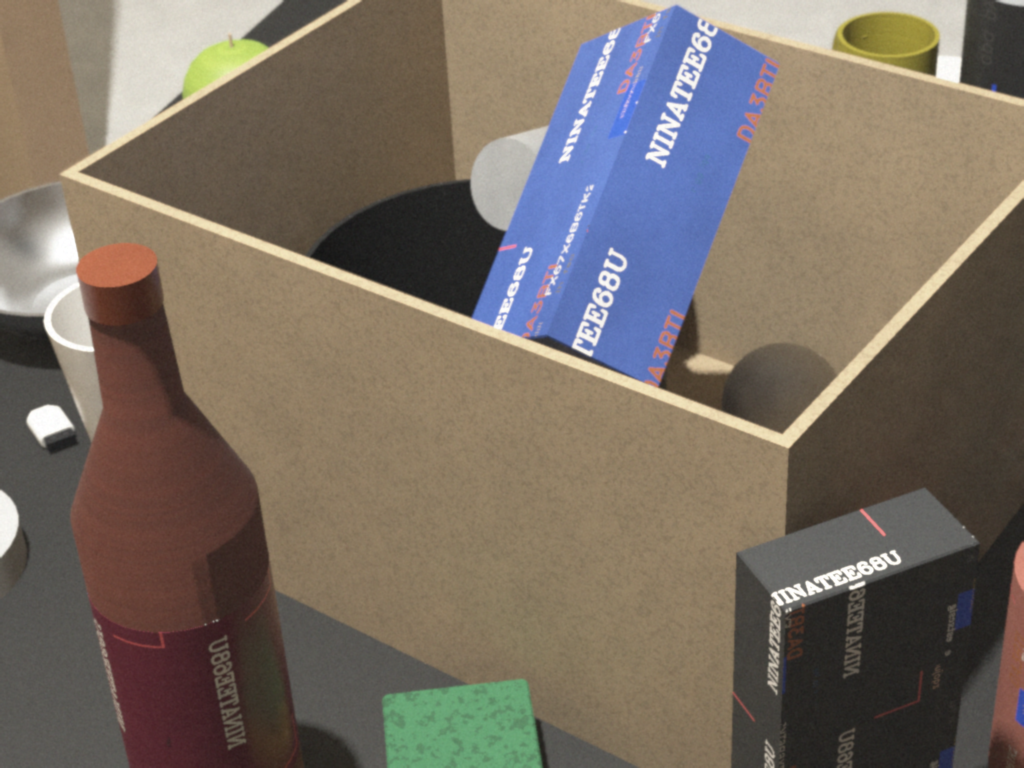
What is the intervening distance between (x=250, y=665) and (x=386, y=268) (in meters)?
0.37

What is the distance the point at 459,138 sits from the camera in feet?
3.93

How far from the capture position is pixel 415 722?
90.3 cm

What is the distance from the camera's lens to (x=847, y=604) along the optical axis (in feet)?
2.45

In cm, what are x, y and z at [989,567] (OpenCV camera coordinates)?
(24.7, 9.5, 101.3)

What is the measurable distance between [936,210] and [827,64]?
9.4 cm

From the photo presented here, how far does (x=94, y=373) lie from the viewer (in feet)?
3.47

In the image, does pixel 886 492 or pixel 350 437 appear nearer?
pixel 886 492

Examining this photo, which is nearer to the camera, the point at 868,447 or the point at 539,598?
the point at 868,447

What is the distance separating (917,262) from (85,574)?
48.2 centimetres

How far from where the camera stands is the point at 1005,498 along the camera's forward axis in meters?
1.02

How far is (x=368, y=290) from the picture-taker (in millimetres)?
851

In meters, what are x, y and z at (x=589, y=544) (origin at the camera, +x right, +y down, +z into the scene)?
(0.034, 0.070, 0.851)

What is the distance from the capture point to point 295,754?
2.865 ft

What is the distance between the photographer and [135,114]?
2.76 metres

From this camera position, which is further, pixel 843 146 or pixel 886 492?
pixel 843 146

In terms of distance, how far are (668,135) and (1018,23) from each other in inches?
16.43

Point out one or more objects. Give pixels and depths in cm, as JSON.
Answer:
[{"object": "bottle", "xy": [174, 548], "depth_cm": 76.4}]
